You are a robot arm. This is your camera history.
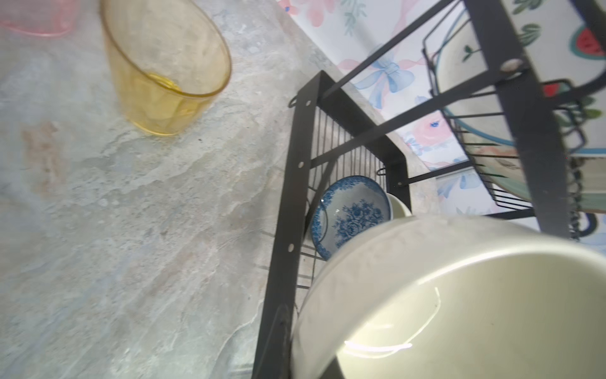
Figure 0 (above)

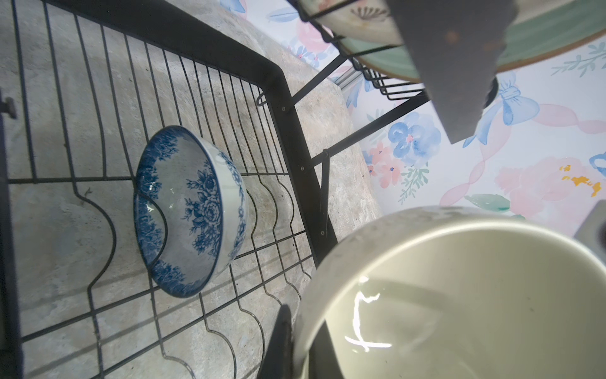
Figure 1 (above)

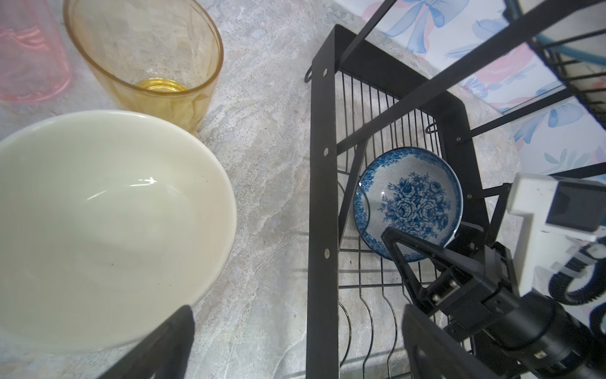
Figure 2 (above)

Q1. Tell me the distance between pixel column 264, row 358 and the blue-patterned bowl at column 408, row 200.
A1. 8.7 in

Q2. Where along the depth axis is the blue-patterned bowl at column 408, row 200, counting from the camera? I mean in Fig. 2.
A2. 10.0 in

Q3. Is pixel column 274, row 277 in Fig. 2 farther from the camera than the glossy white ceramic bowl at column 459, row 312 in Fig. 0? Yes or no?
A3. yes

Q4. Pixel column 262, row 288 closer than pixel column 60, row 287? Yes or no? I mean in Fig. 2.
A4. no

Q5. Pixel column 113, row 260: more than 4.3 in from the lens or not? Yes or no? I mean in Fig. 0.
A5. yes

